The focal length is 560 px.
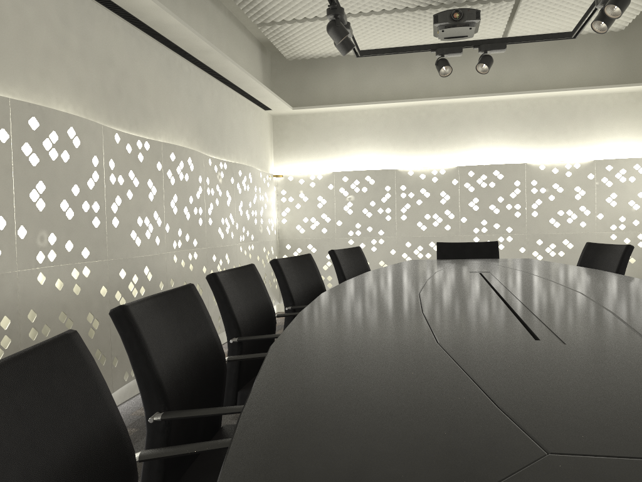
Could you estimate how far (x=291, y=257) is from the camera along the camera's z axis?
2677 mm

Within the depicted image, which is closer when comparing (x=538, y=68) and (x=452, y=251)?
(x=452, y=251)

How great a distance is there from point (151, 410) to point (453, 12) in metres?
3.62

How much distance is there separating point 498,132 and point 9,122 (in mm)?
4326

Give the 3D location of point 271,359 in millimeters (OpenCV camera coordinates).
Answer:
(-93, 221, 1037)

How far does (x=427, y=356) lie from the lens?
103cm

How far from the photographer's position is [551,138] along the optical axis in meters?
5.19

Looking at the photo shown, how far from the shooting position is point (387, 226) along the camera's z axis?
17.7ft

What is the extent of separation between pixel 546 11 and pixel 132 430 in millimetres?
4106

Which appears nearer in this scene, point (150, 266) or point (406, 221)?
point (150, 266)

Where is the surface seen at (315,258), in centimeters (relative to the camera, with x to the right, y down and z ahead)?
(-5, 17, 553)

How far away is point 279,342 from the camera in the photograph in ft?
3.90

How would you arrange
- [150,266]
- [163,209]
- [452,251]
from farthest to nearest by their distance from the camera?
[452,251], [163,209], [150,266]

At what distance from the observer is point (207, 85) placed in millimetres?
4079

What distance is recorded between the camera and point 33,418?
680mm

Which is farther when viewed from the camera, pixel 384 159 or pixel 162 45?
pixel 384 159

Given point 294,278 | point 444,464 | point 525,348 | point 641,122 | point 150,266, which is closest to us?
point 444,464

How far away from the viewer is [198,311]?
1.46 meters

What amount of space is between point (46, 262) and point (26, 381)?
1.77 metres

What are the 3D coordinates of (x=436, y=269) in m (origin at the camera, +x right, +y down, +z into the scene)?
(0.59, 0.15, 2.84)

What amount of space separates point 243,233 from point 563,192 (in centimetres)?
290

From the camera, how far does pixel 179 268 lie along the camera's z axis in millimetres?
3477

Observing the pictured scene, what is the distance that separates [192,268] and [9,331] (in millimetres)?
1733
